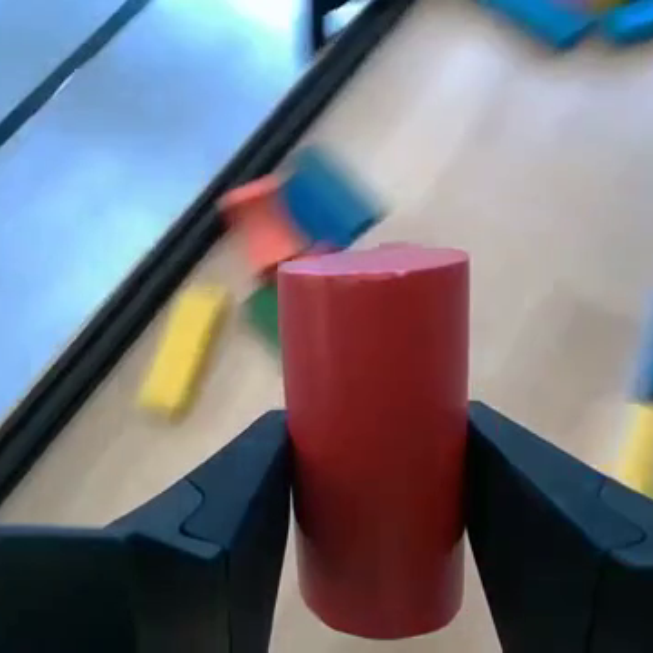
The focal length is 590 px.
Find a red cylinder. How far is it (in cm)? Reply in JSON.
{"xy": [374, 302], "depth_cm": 8.0}
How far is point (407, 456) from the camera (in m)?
0.084
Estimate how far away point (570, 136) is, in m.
0.393
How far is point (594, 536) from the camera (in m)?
0.060
